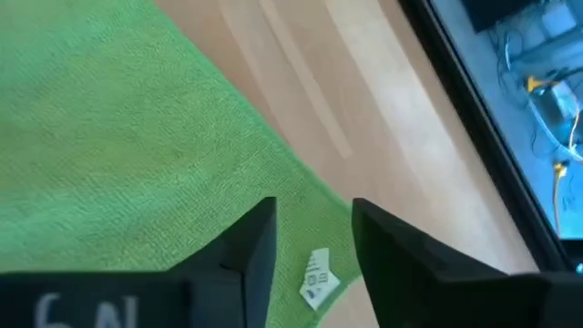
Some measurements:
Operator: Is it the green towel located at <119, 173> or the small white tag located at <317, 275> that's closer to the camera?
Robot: the green towel
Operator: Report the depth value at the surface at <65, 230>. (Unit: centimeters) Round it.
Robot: roughly 12 cm
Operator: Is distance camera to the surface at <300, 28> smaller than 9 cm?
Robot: nope
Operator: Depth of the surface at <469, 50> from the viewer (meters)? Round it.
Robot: roughly 2.21 m
